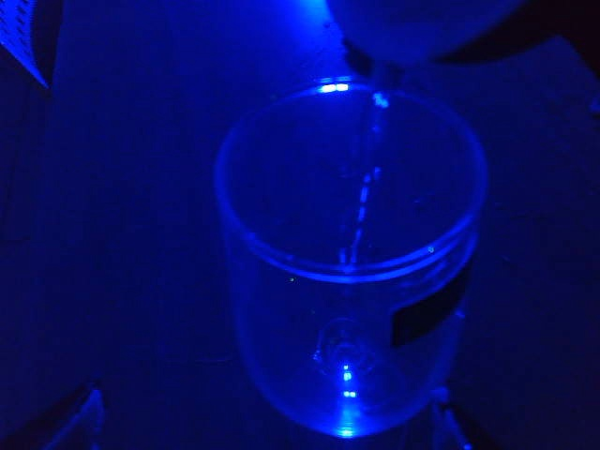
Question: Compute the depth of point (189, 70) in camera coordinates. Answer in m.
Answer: Approximately 0.531 m.

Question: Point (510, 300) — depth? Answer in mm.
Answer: Approximately 306 mm.

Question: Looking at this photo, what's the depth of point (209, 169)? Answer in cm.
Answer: Approximately 42.2 cm.

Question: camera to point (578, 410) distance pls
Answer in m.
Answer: Approximately 0.259 m.

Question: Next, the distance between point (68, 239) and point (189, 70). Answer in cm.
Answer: Approximately 26.0 cm.

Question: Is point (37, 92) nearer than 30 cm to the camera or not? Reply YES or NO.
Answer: NO.

